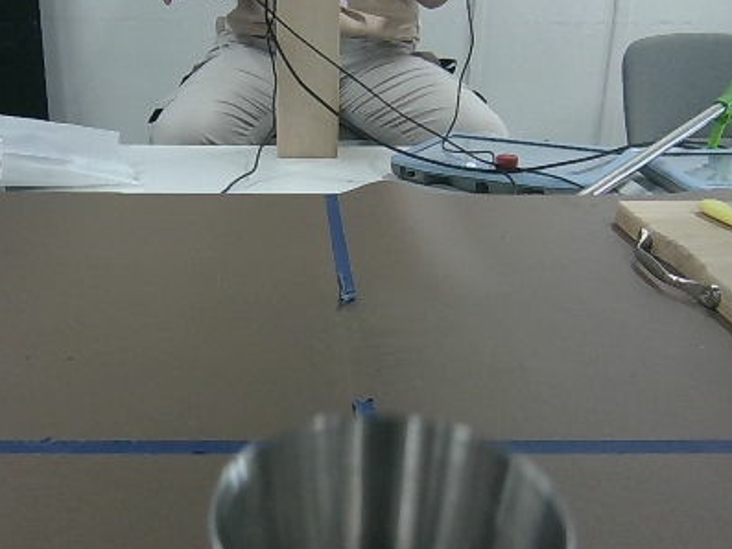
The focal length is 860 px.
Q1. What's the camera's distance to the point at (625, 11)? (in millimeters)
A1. 2650 mm.

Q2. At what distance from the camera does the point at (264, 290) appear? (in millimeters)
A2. 515 mm.

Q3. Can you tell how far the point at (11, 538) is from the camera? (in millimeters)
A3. 290 mm.

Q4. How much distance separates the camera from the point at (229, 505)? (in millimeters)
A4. 219 mm.

